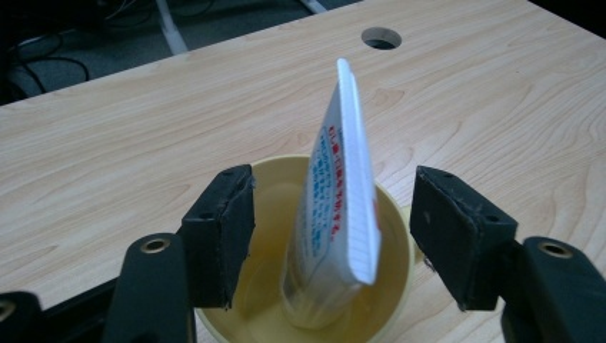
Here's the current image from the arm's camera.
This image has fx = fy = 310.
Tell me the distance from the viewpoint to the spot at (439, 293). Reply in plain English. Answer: The spot at (439, 293) sits about 0.206 metres away.
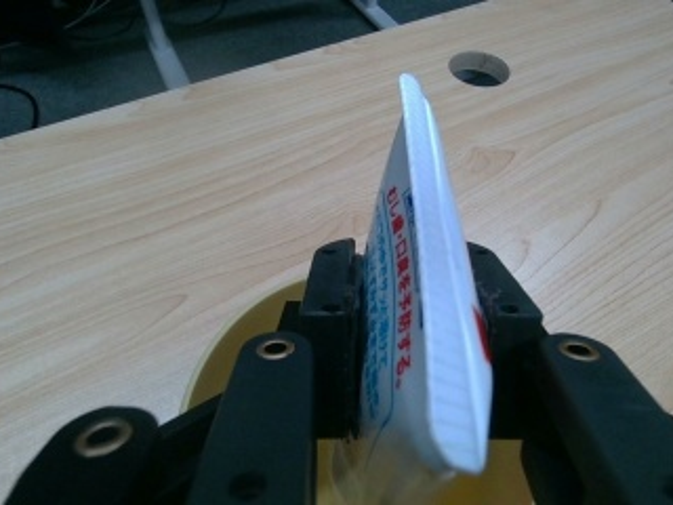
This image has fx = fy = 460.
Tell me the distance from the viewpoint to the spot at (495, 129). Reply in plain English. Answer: The spot at (495, 129) sits about 0.320 metres away.
